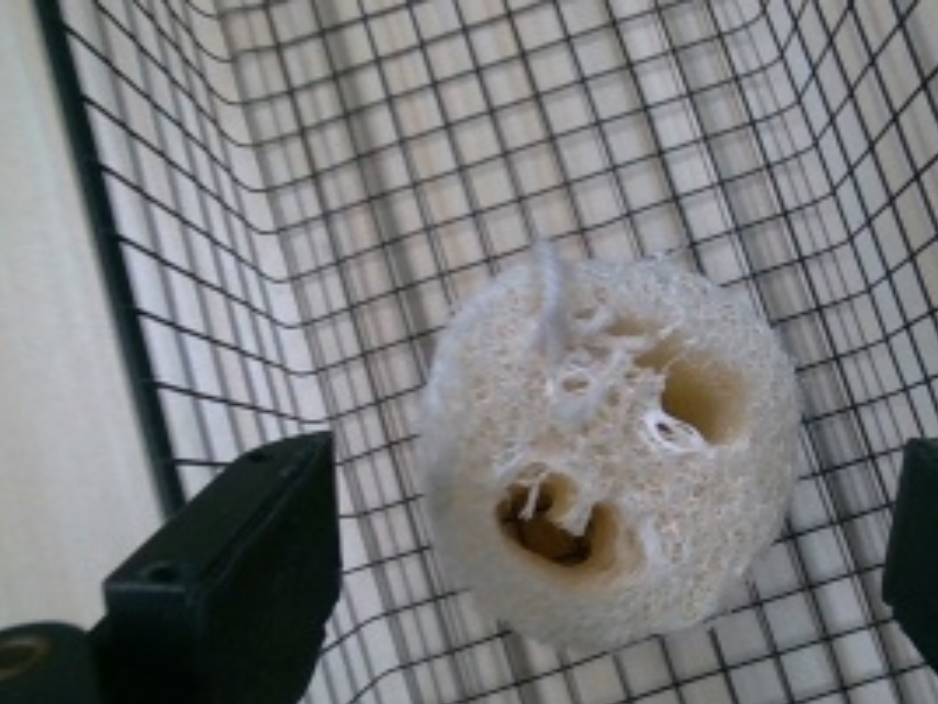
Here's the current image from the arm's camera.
### Please work out how wide the pale round loofah slice is. (Unit: centimetres) Roughly is fine.
Around 6 centimeters across.

